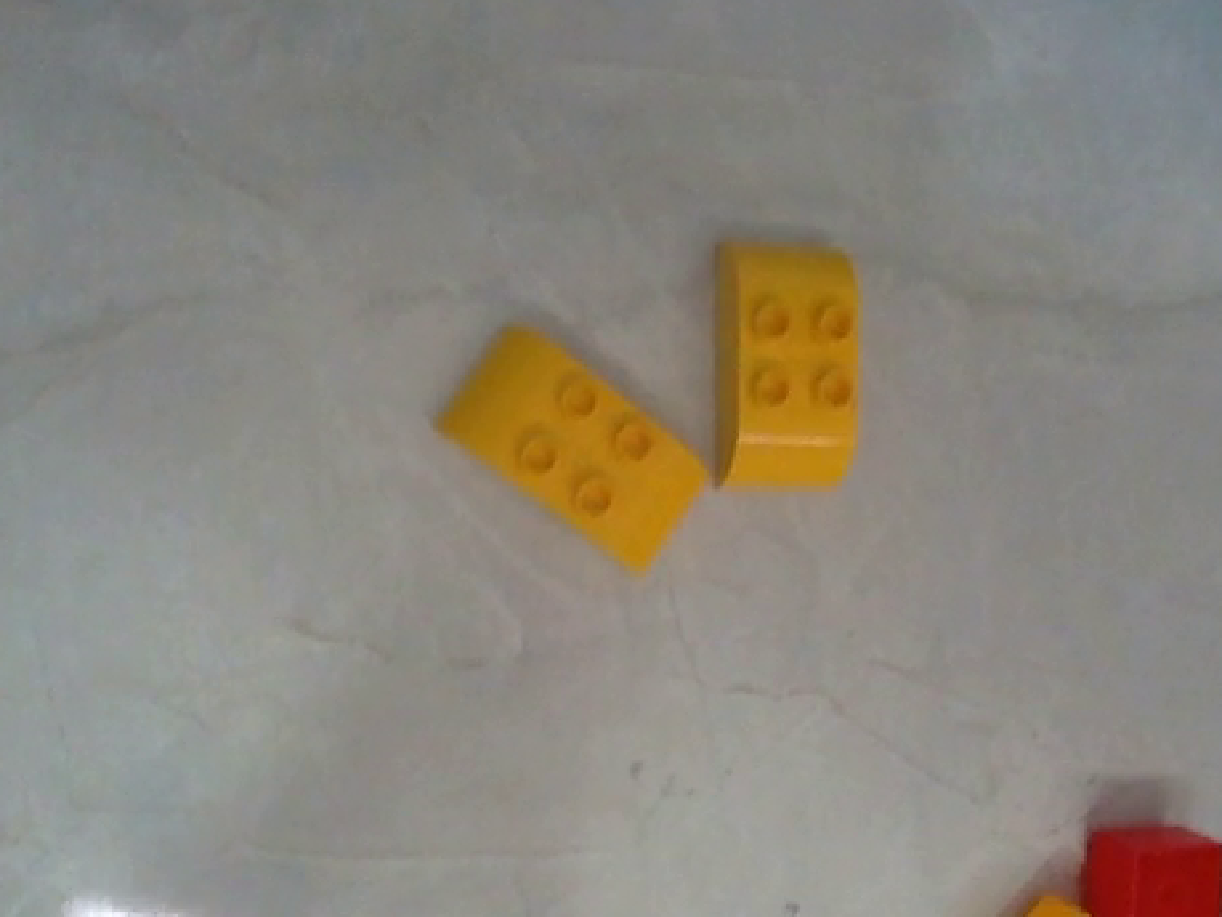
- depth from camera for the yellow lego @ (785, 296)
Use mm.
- Roughly 255 mm.
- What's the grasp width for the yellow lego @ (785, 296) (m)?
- That'd be about 0.034 m.
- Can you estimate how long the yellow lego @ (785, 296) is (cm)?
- About 6.0 cm.
